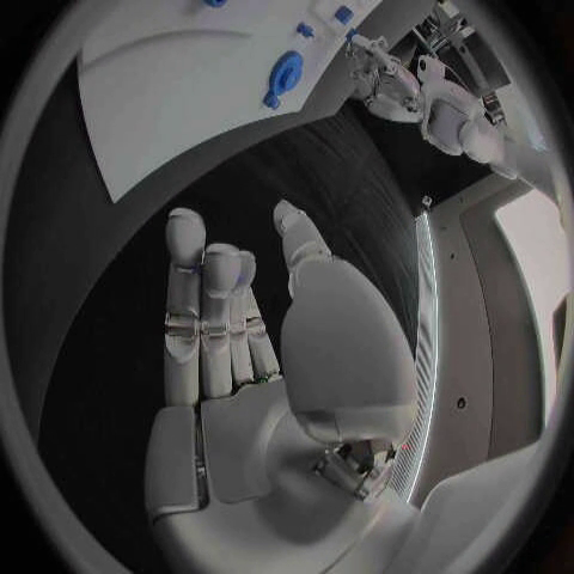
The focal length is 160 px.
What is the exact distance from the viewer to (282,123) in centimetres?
30.9

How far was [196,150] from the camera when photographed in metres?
0.170

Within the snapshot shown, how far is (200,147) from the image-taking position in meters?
0.172

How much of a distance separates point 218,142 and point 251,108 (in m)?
0.065

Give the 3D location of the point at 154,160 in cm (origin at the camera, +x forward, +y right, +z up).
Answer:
(11.4, -13.1, 10.3)

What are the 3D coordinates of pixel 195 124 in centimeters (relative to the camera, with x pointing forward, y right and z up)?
(12.8, -9.6, 14.3)

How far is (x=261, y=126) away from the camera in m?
0.253

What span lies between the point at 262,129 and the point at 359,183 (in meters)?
1.389

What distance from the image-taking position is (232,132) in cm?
20.3

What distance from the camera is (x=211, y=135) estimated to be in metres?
0.162

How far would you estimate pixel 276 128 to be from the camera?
12.10 inches

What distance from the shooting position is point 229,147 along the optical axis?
228 millimetres

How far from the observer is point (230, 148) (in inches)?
9.25

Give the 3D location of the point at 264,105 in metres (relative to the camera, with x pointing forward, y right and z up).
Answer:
(0.196, -0.028, 0.232)
